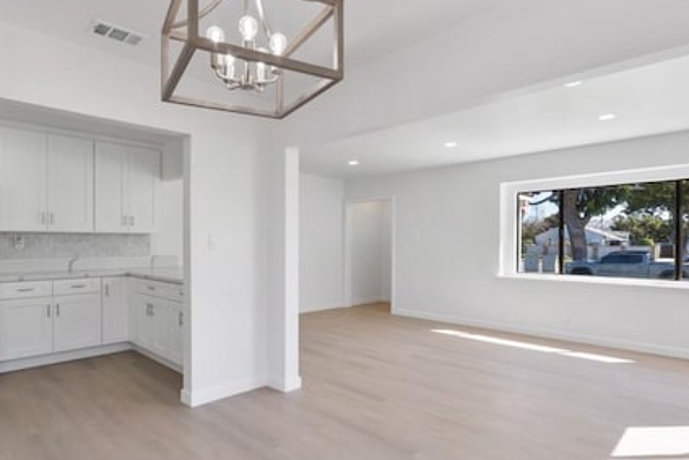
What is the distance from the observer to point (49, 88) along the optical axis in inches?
102

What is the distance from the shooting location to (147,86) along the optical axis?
304 centimetres

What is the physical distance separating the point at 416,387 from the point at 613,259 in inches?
139

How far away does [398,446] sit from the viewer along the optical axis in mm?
2660

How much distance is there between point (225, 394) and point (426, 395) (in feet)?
5.30

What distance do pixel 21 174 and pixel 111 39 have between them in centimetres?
232

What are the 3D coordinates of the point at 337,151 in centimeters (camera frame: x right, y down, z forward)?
(-12, -100, 578)

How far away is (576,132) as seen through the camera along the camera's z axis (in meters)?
4.93

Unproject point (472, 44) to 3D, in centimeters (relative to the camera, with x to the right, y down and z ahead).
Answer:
(70, -103, 260)

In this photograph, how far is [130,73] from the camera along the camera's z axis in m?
2.98

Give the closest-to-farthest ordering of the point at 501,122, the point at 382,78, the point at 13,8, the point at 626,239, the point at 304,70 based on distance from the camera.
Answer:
the point at 304,70, the point at 13,8, the point at 382,78, the point at 501,122, the point at 626,239

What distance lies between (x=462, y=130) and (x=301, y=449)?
3534 millimetres

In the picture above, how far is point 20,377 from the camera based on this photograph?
3.69 metres

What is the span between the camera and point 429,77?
110 inches

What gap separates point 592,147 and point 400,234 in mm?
3019

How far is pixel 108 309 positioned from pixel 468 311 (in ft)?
16.0

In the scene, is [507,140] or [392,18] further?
[507,140]

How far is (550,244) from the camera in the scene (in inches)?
246

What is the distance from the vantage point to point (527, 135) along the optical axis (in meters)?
5.04

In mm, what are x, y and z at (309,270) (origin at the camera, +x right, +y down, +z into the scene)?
(-649, 738, 7786)

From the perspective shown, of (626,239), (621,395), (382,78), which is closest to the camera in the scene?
(382,78)

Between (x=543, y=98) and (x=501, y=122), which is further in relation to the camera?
(x=501, y=122)

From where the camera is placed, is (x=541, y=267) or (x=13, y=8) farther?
(x=541, y=267)
